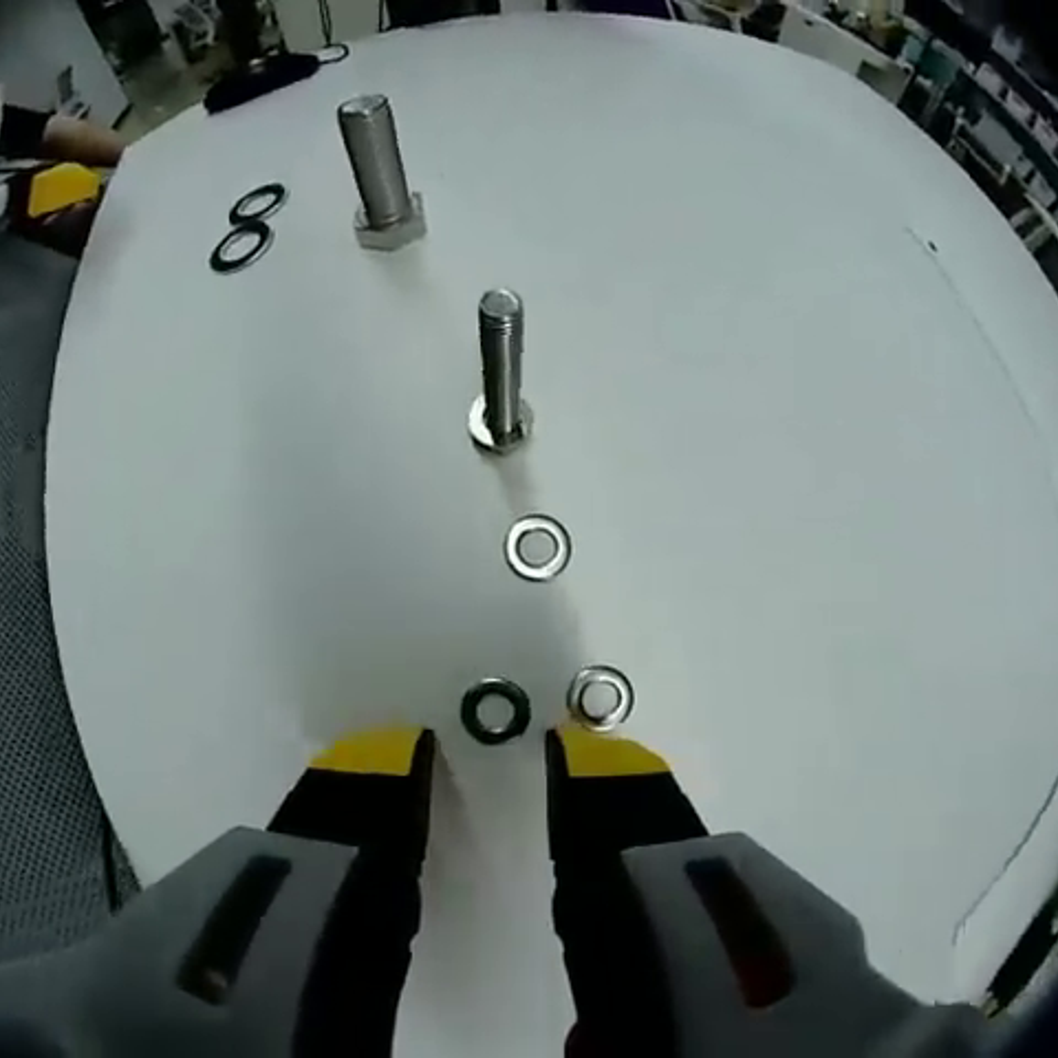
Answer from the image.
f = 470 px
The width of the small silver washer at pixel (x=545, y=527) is 1.9 cm.
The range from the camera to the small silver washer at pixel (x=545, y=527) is 13.6 cm.
